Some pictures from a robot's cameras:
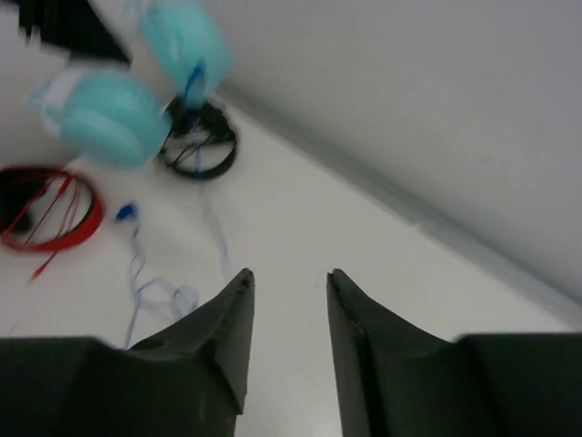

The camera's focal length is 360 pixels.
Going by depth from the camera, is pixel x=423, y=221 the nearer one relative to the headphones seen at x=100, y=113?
nope

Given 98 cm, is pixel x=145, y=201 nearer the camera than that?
yep

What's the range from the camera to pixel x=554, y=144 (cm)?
46.5 cm

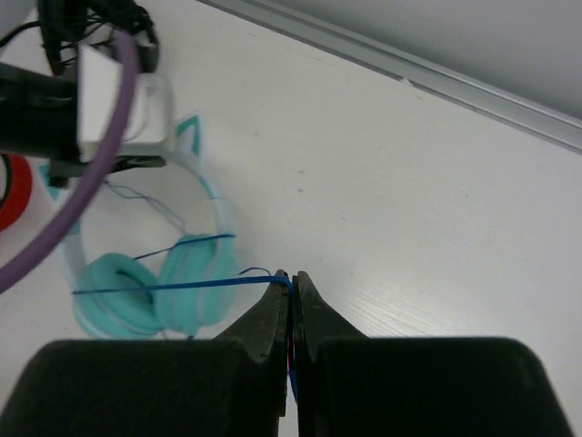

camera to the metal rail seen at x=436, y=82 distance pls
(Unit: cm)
51.5 cm

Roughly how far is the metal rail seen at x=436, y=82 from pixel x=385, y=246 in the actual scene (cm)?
25.4 cm

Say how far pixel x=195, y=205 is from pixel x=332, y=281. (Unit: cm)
22.0 cm

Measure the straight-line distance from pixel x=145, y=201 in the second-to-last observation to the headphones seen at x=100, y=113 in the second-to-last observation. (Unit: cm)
43.1 cm

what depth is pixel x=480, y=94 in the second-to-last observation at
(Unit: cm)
49.2 cm

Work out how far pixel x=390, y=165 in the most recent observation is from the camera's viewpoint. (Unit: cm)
48.9 cm

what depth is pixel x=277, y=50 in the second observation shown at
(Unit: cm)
54.1 cm

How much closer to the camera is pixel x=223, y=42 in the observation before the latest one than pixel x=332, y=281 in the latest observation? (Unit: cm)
15.8 cm

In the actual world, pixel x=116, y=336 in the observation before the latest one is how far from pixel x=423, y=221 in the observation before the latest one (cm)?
54.8 cm

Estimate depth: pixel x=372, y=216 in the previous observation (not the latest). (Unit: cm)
65.5 cm

